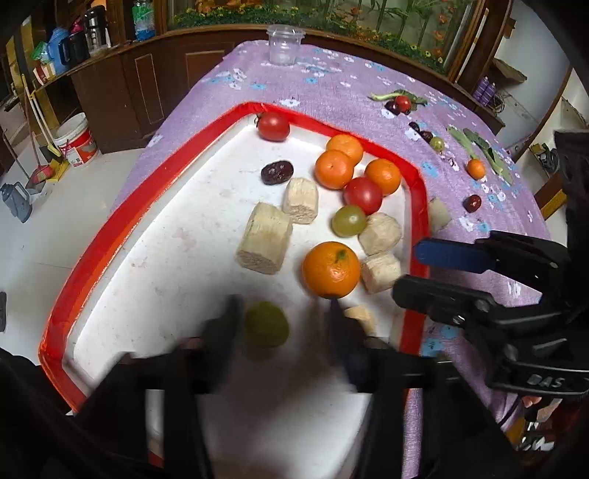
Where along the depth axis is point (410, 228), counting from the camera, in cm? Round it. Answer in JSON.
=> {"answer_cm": 18}
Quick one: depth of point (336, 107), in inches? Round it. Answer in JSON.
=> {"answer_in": 11}
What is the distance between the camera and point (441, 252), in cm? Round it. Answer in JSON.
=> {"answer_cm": 12}
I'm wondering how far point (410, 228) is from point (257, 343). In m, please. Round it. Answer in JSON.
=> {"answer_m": 0.16}
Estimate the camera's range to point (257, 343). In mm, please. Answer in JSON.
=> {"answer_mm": 117}
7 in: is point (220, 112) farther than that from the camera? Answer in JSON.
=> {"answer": true}
